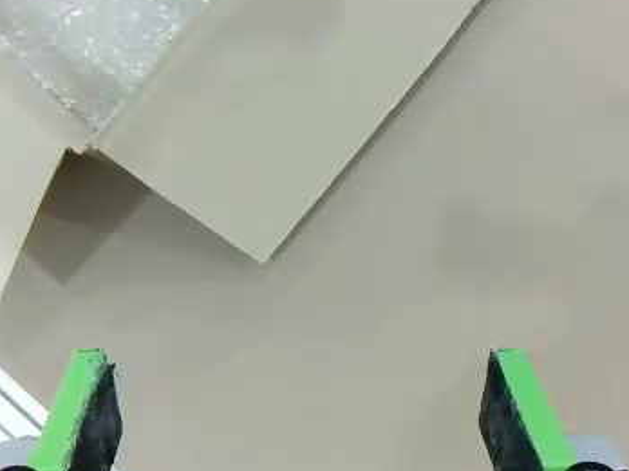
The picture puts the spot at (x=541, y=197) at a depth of 0.400 m.
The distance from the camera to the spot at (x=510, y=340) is 0.400 m.
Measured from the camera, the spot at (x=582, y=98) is 0.399 m away.
